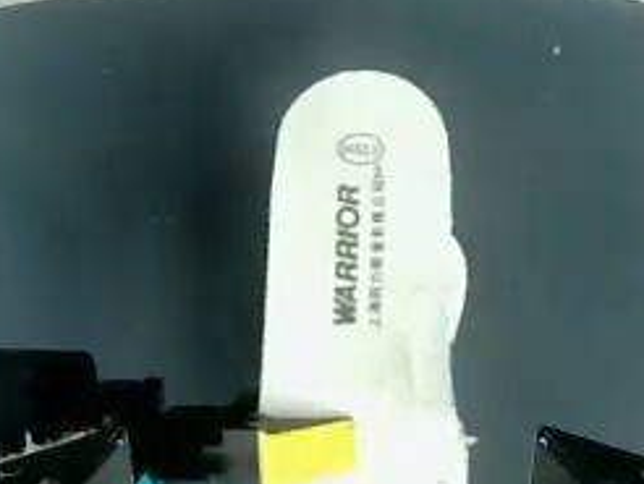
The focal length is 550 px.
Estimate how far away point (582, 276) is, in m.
0.315
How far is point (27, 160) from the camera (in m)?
0.397
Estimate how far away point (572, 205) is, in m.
0.308
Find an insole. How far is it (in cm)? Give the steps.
Location: (365, 260)
Opposite edges: (263, 362), (451, 362)
Size in the image = 451 - 263 = 188 px
Actual size: about 7.0 cm
Depth = focal length * actual size / size in the image = 550 * 7.0 / 188 = 20.5 cm
